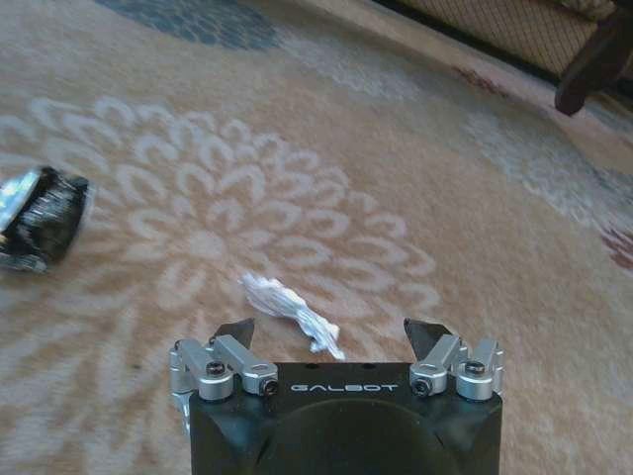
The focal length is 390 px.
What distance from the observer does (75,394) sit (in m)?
0.200

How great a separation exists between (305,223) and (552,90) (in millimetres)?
1662

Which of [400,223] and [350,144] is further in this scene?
[350,144]

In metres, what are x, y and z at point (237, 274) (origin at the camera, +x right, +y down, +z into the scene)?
(-0.056, 0.027, 0.297)

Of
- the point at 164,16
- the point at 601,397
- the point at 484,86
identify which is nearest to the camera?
the point at 601,397

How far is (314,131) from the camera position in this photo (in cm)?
52.3

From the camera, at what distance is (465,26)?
159.6 centimetres

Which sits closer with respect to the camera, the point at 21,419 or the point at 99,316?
the point at 21,419

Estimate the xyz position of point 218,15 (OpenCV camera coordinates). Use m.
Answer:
(-0.182, -0.438, 0.750)

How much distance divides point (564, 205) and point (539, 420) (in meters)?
0.483

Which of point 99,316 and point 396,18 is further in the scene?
point 396,18

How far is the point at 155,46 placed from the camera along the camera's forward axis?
1.796 ft

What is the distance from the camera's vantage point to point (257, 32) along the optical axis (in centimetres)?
75.9

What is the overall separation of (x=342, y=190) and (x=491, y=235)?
202 millimetres

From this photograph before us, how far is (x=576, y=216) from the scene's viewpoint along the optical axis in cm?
63.4

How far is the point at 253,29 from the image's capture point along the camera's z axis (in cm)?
76.5

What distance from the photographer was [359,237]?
38.6 centimetres

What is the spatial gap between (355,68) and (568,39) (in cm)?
126.4

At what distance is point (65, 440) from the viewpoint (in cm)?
18.5

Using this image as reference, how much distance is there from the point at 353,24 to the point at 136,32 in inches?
29.99

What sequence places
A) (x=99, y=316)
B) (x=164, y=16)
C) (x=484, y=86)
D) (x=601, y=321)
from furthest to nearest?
(x=484, y=86), (x=164, y=16), (x=601, y=321), (x=99, y=316)

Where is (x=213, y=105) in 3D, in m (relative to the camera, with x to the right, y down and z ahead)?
(-0.122, -0.167, 0.478)

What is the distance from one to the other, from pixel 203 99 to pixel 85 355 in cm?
35.8
